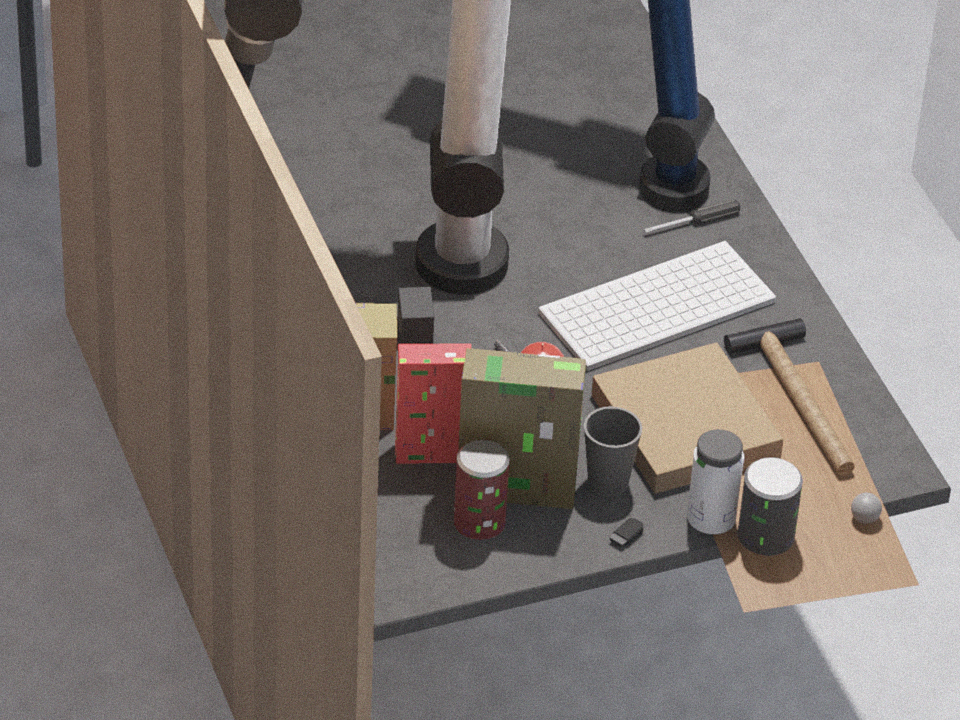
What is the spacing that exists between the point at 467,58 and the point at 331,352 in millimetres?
576

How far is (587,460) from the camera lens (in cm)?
473.4

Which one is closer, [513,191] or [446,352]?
[446,352]

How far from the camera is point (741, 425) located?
15.787 ft

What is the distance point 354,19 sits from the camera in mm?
5466

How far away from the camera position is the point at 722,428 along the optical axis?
189.22 inches

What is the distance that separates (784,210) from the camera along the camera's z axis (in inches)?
248.36

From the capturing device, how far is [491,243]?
5058mm

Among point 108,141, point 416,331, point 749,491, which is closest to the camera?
point 749,491

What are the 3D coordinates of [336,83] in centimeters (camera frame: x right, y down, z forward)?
(-20.9, -40.2, 535.5)

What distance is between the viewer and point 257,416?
15.883ft

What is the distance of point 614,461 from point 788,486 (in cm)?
23.0

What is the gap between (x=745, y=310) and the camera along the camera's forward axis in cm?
501.9

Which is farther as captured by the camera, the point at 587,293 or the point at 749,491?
the point at 587,293

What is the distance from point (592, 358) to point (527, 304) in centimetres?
14.7

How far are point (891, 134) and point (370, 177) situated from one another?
154.7 cm

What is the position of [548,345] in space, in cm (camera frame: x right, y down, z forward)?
(9.1, -1.9, 487.8)
